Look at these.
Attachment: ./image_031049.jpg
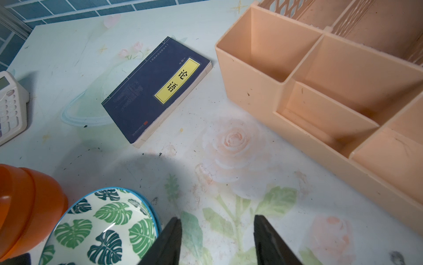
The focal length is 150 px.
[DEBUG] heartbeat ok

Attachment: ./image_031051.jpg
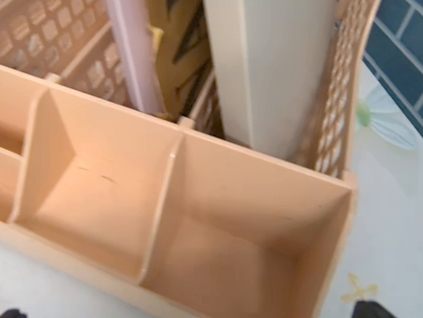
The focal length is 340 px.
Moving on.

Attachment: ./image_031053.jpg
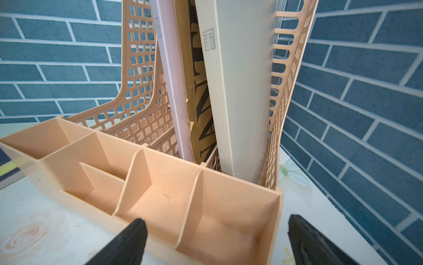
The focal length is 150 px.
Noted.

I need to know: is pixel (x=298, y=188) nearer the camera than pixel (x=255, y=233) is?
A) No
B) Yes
A)

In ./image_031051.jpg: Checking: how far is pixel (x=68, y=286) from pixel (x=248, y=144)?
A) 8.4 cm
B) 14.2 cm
B)

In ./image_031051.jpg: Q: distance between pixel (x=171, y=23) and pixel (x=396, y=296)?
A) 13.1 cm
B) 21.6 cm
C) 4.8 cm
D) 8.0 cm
B)

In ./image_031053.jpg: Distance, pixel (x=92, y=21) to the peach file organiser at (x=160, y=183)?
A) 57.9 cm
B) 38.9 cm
B)

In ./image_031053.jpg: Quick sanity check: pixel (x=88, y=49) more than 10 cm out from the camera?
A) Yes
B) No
A)

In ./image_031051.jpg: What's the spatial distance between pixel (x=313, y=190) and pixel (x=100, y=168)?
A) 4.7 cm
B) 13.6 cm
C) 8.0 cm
B)

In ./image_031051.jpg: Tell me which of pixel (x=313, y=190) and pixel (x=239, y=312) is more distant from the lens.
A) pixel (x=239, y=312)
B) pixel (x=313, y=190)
A)

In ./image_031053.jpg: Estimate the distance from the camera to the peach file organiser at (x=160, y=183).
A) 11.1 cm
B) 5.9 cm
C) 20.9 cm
C)

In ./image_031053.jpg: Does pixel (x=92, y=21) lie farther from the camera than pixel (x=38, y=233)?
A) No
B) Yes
B)

